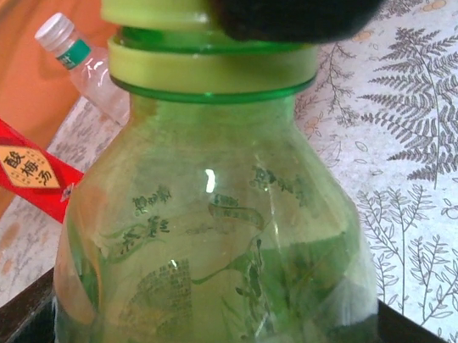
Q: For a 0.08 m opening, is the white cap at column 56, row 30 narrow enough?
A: Yes
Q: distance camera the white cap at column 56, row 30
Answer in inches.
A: 13.3 in
